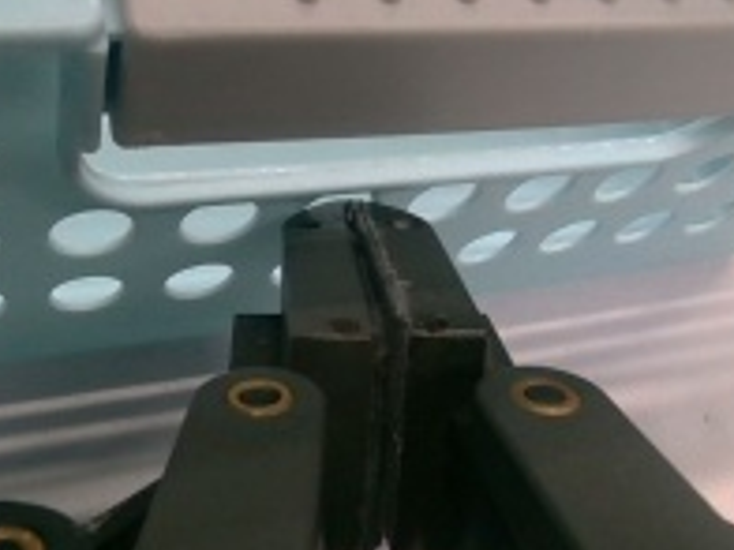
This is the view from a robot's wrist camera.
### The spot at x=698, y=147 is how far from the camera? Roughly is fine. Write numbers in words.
One hundred twenty-seven millimetres.

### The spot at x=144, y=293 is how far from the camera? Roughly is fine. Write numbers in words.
One hundred five millimetres.

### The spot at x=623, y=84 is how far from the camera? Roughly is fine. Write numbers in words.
Ninety-one millimetres.

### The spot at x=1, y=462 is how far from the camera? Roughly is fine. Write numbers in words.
One hundred eighteen millimetres.

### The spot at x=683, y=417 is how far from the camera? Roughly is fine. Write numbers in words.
One hundred fifty-two millimetres.

